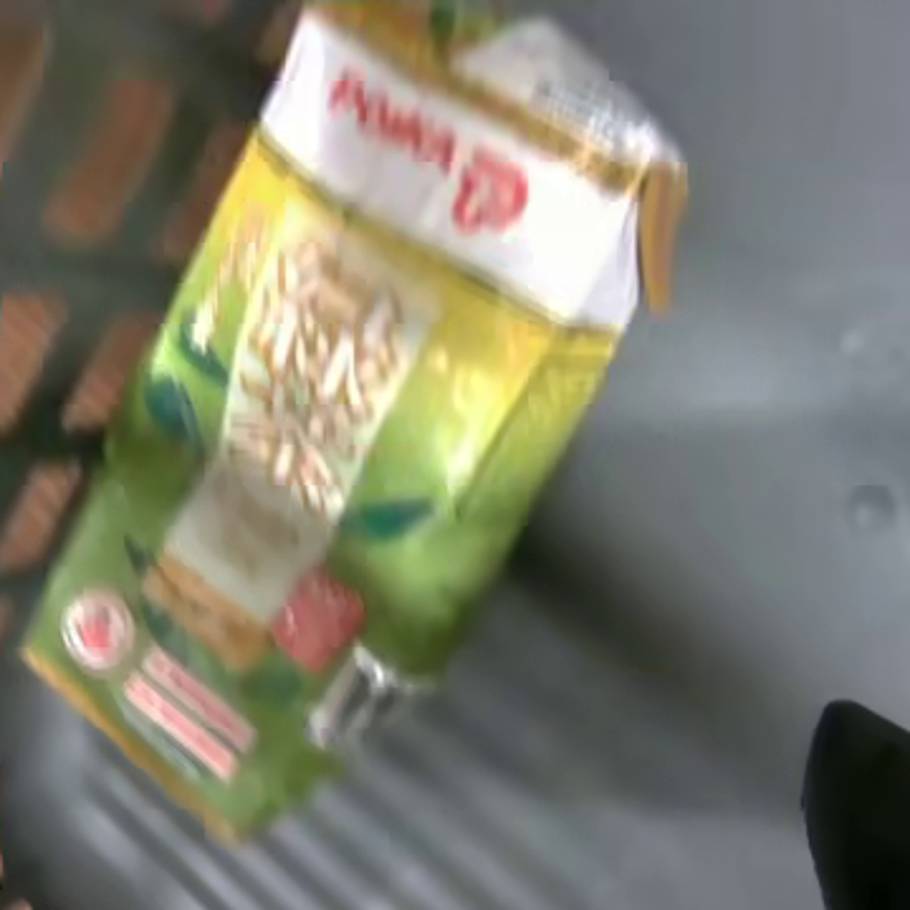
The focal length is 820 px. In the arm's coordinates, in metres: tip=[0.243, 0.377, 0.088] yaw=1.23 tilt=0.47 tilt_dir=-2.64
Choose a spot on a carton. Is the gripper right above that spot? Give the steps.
Carton: at (367, 380)
Going straight down, the gripper lands at: (450, 635)
Offset right in the picture ~ -0.010 m
Offset up in the picture ~ 0.041 m
Picture right, in the arm's axes = (cos(yaw), sin(yaw)) = (cos(1.23), sin(1.23)) = (0.334, 0.942)
Picture up, in the arm's axes = (-sin(yaw), cos(yaw)) = (-0.942, 0.334)
Move = offset right * picture right + offset up * picture up = -0.010 * (0.334, 0.942) + 0.041 * (-0.942, 0.334) = (-0.042, 0.004) m
New position = tip + move = (0.243, 0.377) + (-0.042, 0.004) = (0.201, 0.381) m
Distance to move = sqrt((-0.042)**2 + 0.004**2) = 0.042 m
Lined up (within 0.02 m)? 0.042 >= 0.02, so no
